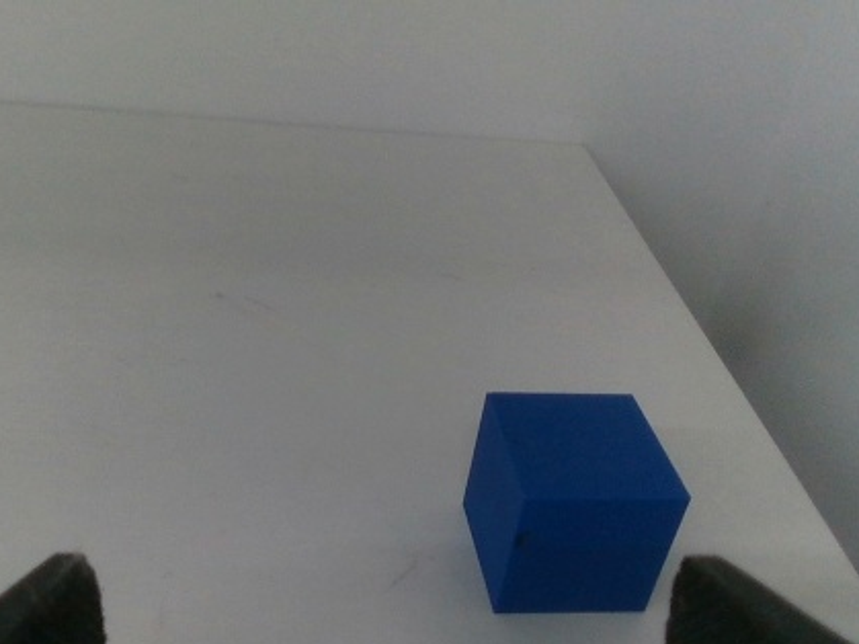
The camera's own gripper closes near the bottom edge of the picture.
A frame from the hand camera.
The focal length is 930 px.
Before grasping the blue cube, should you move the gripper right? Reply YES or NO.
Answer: YES
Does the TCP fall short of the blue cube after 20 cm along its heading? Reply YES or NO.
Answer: NO
